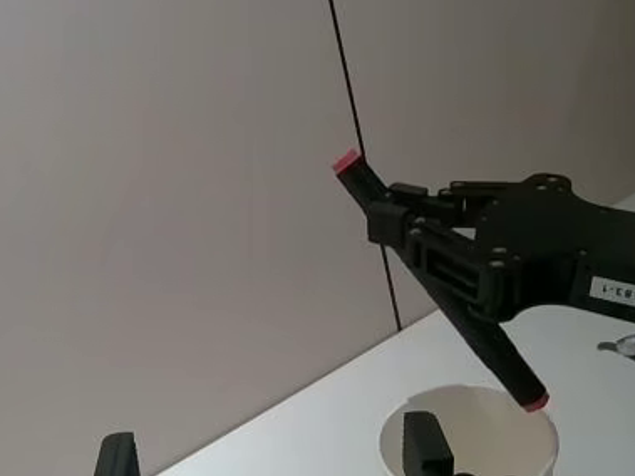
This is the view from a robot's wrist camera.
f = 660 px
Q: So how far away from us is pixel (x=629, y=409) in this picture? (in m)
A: 0.489
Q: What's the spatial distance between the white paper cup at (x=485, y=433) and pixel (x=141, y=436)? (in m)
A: 0.265
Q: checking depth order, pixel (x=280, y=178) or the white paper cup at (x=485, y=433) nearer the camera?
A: white paper cup at (x=485, y=433)
